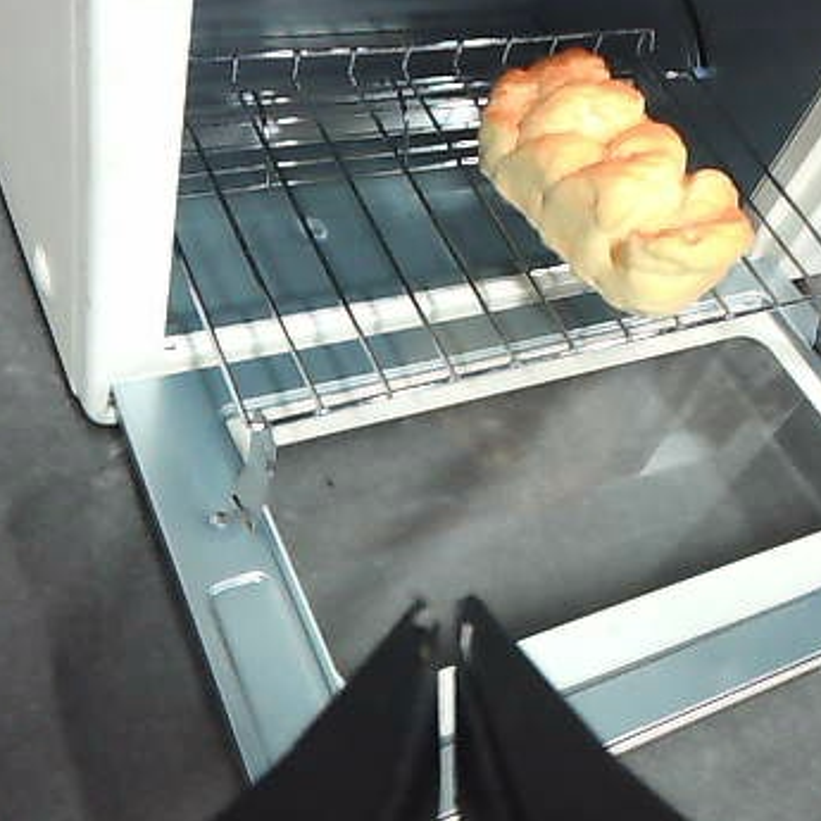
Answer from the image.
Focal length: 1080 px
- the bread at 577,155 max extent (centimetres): 10.8
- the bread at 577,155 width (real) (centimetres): 5.6
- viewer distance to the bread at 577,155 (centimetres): 36.5
